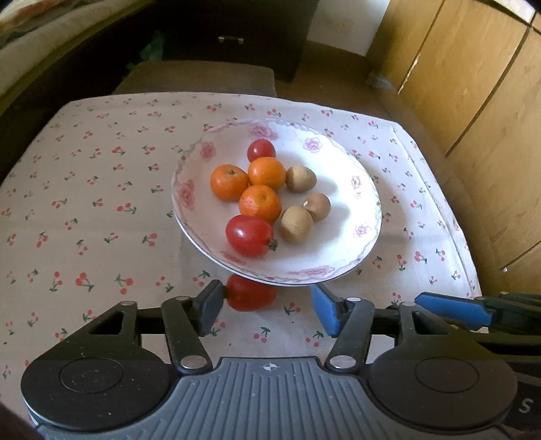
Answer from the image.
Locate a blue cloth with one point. This image doesn't seem to have a blue cloth in it.
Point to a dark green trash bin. I don't see any dark green trash bin in this image.
Can you see a plate? Reply YES or NO. YES
Please report the distance between the lens and the point at <166, 250>. [mm] Answer in a sentence. Along the camera's viewing axis, the point at <166, 250> is 190 mm out.
